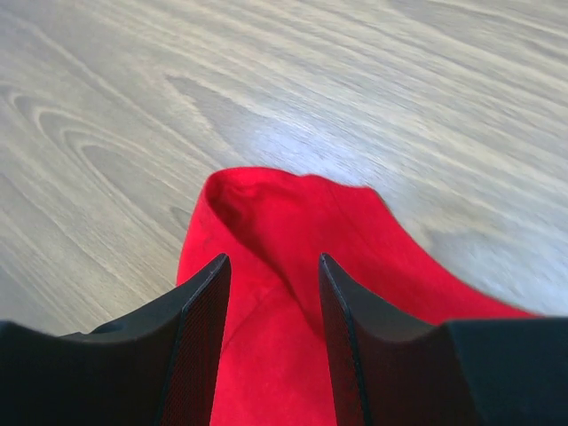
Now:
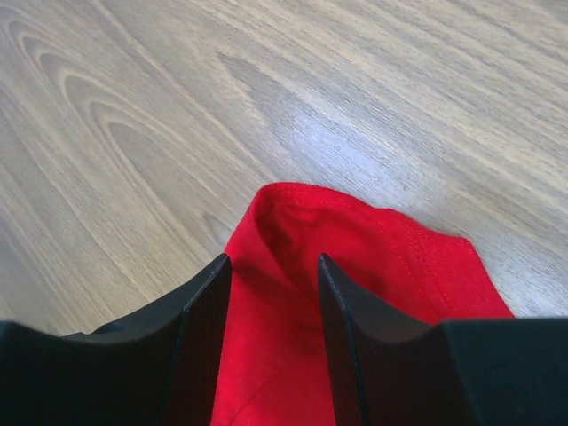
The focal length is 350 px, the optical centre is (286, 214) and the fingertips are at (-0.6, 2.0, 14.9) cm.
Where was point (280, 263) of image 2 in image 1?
[235, 235]
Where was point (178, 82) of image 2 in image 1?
[136, 104]
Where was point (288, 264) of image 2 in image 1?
[242, 234]
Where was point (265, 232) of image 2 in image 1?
[220, 211]
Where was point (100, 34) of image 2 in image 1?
[66, 73]
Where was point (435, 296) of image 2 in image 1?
[352, 235]
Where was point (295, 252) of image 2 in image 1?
[245, 223]
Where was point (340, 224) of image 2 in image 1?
[276, 194]
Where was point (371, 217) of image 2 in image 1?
[298, 184]
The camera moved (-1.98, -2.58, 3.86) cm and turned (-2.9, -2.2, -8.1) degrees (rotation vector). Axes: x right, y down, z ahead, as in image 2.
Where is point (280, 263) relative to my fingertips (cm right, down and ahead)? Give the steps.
Match in image 1: (235, 235)
Lens distortion: small
Corrected for the turn = (235, 235) rotated by (2.9, 2.2, 8.1) degrees = (247, 211)
Shift in y = 211 - 263 = -52 px
Pixels from centre = 211 - 214 = -3 px
Depth = (focal length * move down - pixels from centre * move ahead) / shift = (350 * (-2.58) - (-3) * 3.86) / (-52) = (-903 - (-11.58)) / (-52) = -891.42 / (-52) = 17.1 cm
Right of the camera = (x - centre x) * depth / focal length = (280 - 286) * 17.1 / 350 = -0.3 cm
Down from the camera = (y - centre y) * depth / focal length = (263 - 214) * 17.1 / 350 = 2.4 cm
From the fingertips = (right, down, depth) - fingertips = (-0.3, 2.4, 17.1) - (-0.6, 2.0, 14.9) = (0.3, 0.4, 2.2) cm
Between the fingers? no
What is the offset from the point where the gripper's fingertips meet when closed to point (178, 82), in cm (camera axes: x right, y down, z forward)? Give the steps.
Match in image 1: (136, 104)
Lens distortion: small, but the point shifts too little to triangulate reliably
Depth by eye: about 20.0 cm
Right of the camera = (x - centre x) * depth / focal length = (178 - 286) * 20.0 / 350 = -6.2 cm
Down from the camera = (y - centre y) * depth / focal length = (82 - 214) * 20.0 / 350 = -7.5 cm
From the fingertips = (right, down, depth) - fingertips = (-6.2, -7.5, 20.0) - (-0.6, 2.0, 14.9) = (-5.6, -9.5, 5.1) cm
Between the fingers? no
